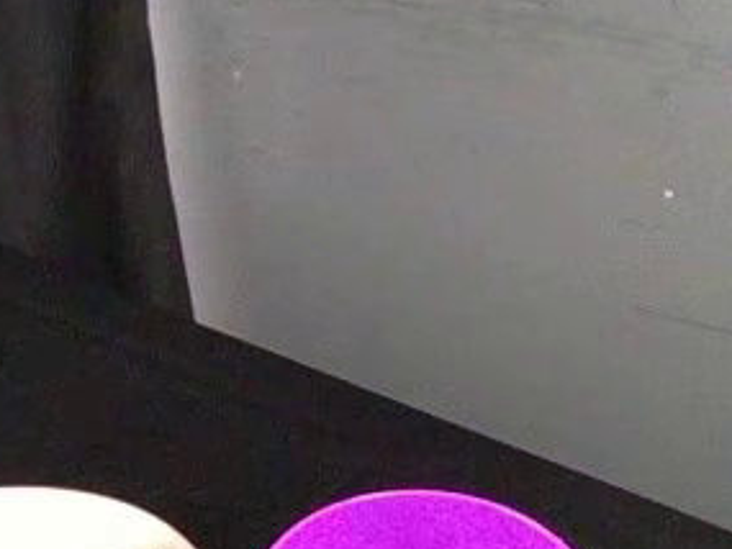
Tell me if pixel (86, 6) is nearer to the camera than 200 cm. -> Yes.
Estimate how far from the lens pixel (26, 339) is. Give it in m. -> 0.572
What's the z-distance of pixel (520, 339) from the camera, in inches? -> 32.3
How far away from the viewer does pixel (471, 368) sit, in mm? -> 860
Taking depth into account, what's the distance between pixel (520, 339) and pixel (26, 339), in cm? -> 40.3
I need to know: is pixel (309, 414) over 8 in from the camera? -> Yes.
